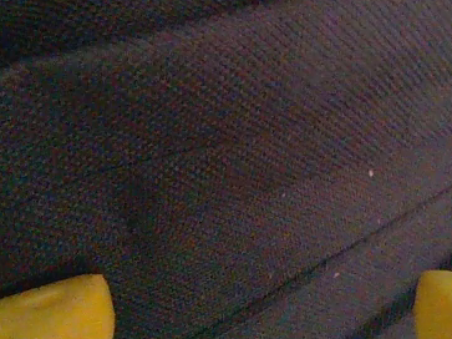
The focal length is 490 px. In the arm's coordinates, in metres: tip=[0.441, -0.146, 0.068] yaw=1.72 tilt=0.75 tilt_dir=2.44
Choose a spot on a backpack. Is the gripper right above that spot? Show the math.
Backpack: at (228, 65)
Where the gripper would land: (240, 284)
Error right in the image ~ -0.010 m
Error up in the image ~ 0.042 m
Image right, in the arm's axes = (cos(yaw), sin(yaw)) = (cos(1.72), sin(1.72)) = (-0.149, 0.989)
Image up, in the arm's axes = (-sin(yaw), cos(yaw)) = (-0.989, -0.149)
Move = error right * image right + error up * image up = -0.010 * (-0.149, 0.989) + 0.042 * (-0.989, -0.149) = (-0.040, -0.016) m
Target = tip + move = (0.441, -0.146) + (-0.040, -0.016) = (0.401, -0.162) m
Distance to move = sqrt((-0.040)**2 + (-0.016)**2) = 0.043 m
Lined up (within 0.02 m)? 0.043 >= 0.02, so no
